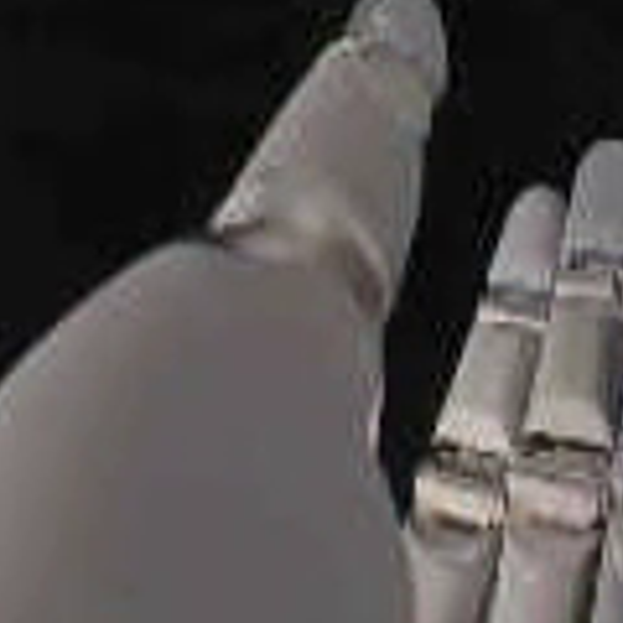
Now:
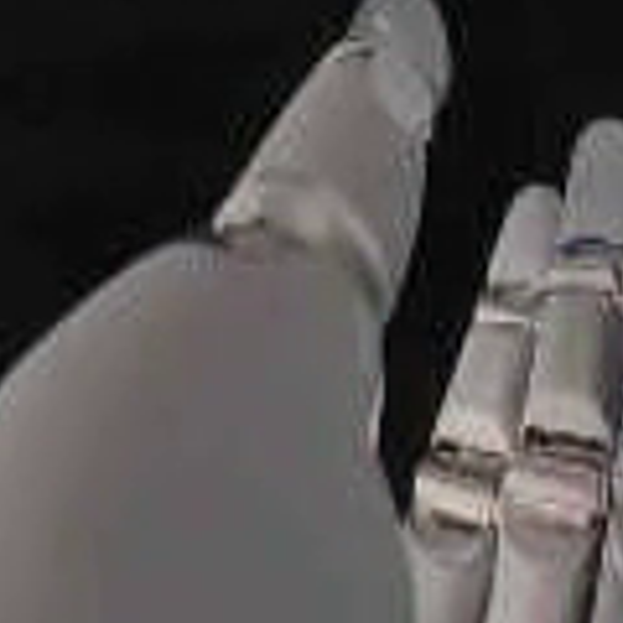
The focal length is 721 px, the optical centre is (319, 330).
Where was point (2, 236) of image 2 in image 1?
[3, 165]
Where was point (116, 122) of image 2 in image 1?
[118, 55]
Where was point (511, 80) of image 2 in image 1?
[508, 30]
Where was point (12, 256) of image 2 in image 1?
[12, 185]
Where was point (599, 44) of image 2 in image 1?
out of view
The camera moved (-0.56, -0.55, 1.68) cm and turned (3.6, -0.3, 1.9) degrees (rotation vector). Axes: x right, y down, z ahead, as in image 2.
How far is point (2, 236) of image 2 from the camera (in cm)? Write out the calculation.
In image 1: (3, 165)
Lens distortion: too large to triangulate
Depth ≈ 88.6 cm
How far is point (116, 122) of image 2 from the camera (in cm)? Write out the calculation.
In image 1: (118, 55)
Lens distortion: too large to triangulate
Depth ≈ 90.1 cm
